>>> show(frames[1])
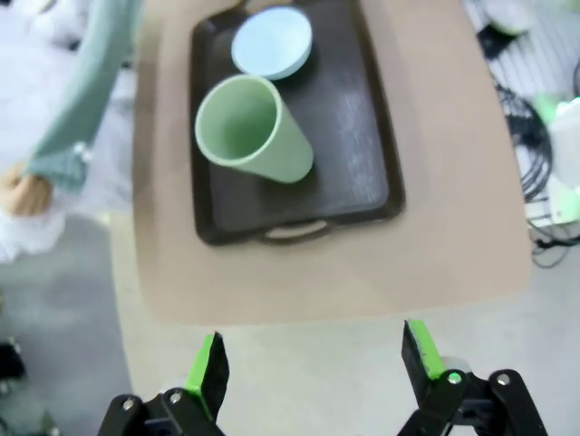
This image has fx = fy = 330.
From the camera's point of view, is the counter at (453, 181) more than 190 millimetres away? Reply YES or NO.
YES

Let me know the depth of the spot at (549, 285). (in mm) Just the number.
1030

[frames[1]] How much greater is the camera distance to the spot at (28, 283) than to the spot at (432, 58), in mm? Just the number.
1619

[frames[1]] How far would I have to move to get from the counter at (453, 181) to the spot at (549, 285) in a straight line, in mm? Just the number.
1119

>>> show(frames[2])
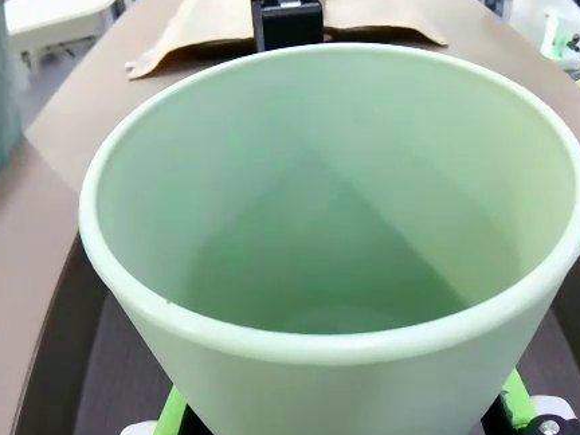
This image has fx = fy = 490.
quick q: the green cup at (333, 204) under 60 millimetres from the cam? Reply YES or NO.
NO

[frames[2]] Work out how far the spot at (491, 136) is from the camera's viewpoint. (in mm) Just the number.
93

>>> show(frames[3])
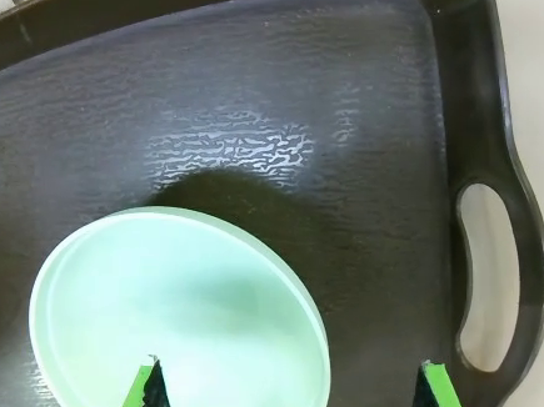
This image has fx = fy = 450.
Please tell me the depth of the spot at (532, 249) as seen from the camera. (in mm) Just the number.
148

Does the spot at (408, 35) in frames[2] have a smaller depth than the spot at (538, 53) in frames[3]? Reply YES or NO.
NO

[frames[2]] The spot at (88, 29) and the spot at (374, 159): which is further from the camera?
spot at (88, 29)

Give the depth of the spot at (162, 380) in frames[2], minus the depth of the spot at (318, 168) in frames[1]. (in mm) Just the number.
-199

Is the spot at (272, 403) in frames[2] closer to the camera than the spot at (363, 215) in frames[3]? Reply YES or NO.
YES

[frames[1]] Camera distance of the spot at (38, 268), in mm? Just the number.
1961

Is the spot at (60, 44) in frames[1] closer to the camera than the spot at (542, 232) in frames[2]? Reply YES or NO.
NO

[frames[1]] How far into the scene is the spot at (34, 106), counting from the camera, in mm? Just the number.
451

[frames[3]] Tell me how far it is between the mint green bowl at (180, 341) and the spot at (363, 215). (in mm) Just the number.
90

